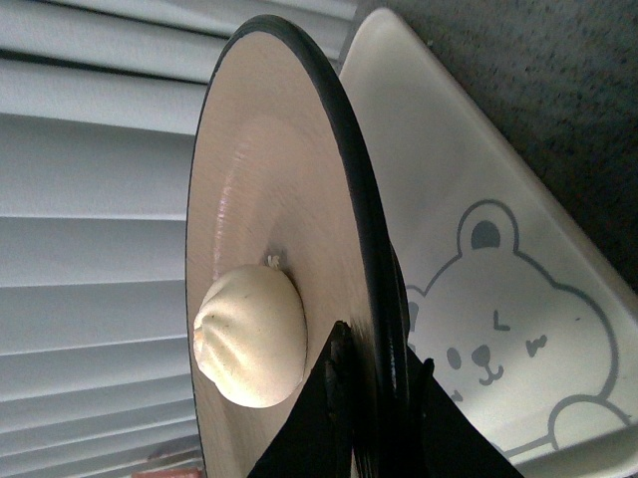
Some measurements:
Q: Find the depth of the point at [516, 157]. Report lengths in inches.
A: The point at [516, 157] sits about 6.1 in away.
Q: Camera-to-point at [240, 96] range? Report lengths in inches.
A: Estimated at 6.4 in.
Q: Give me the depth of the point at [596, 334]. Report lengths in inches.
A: 4.8 in or so.
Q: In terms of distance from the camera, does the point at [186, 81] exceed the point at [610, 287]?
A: yes
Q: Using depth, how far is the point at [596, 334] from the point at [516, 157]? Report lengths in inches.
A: 2.8 in
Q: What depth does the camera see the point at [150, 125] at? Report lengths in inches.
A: The point at [150, 125] sits about 13.5 in away.
